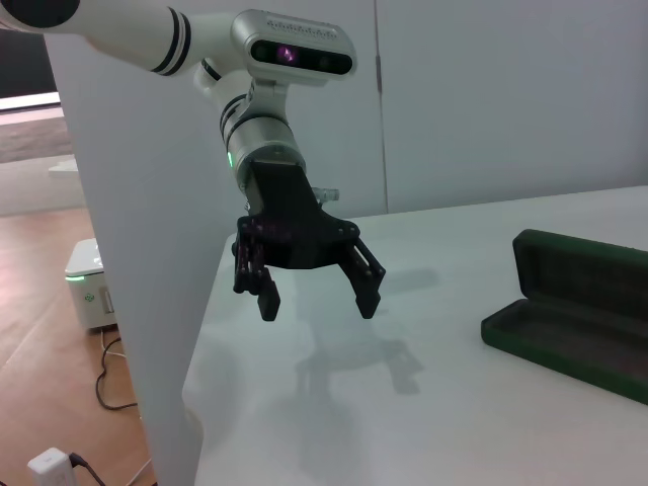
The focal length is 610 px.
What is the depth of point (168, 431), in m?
0.931
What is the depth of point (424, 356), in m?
0.488
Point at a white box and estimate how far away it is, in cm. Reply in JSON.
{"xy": [92, 294], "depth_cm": 211.0}
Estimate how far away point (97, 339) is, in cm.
210.4
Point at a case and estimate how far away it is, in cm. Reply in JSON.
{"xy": [582, 305], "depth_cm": 50.8}
